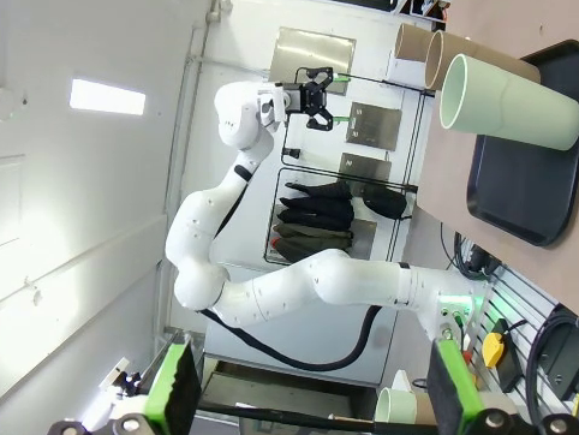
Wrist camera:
Is the surface at (312, 290) or is the surface at (320, 400) the farther one from the camera?
a: the surface at (320, 400) b: the surface at (312, 290)
a
Is the surface at (45, 409) or is the surface at (465, 139) the farther one from the camera?
a: the surface at (45, 409) b: the surface at (465, 139)
a
Is the surface at (118, 142) or is the surface at (364, 218) the farther one from the camera?
a: the surface at (118, 142) b: the surface at (364, 218)
b
So how far away from us is the surface at (85, 146) in this picture?
a: 8.4 feet b: 4.3 feet
a
how far is it the surface at (312, 290) to the surface at (85, 146)
a: 11.0 feet b: 7.2 feet
b
Please give distance of the surface at (45, 409) from the surface at (320, 400).
a: 11.2 feet b: 26.3 feet c: 40.4 feet d: 17.2 feet
a
